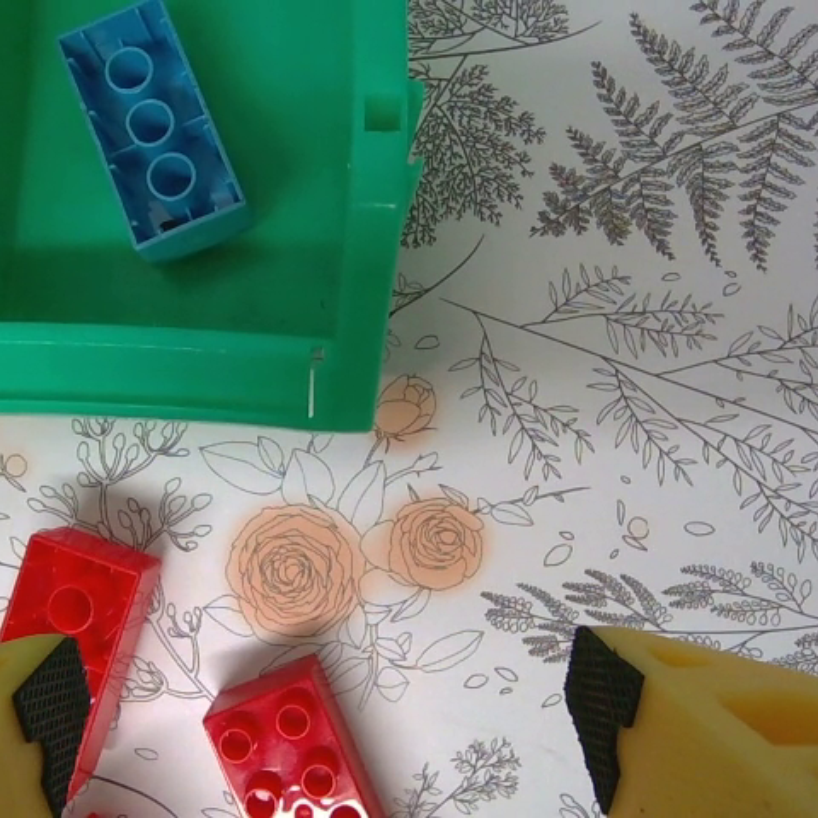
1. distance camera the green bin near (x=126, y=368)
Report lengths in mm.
158 mm
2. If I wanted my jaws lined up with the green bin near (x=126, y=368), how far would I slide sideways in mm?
46 mm to the left
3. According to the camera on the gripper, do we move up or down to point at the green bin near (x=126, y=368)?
Up
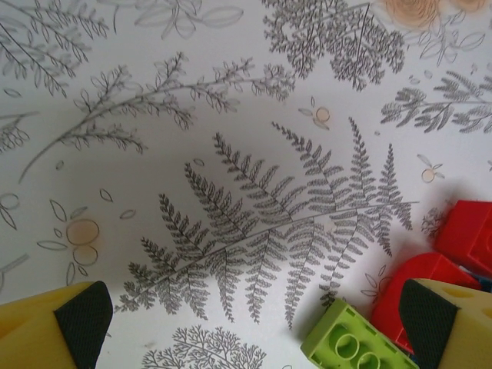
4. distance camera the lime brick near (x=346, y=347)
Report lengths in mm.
142 mm
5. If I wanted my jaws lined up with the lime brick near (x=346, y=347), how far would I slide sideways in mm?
45 mm to the right
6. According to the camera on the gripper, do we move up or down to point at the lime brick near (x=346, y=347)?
Down
